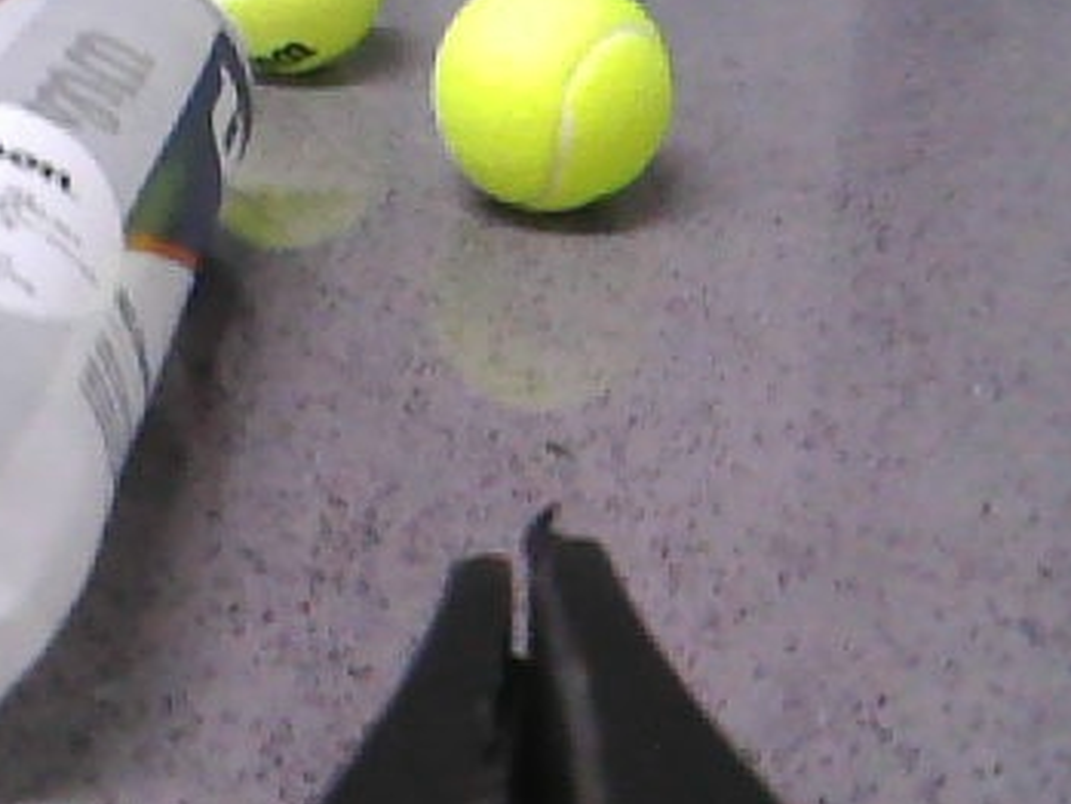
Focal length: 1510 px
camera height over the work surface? Approximately 183 millimetres
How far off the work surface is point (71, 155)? Approximately 68 millimetres
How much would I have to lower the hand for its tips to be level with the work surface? Approximately 103 millimetres
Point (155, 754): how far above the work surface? Approximately 0 millimetres
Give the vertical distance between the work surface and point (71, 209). Approximately 64 millimetres
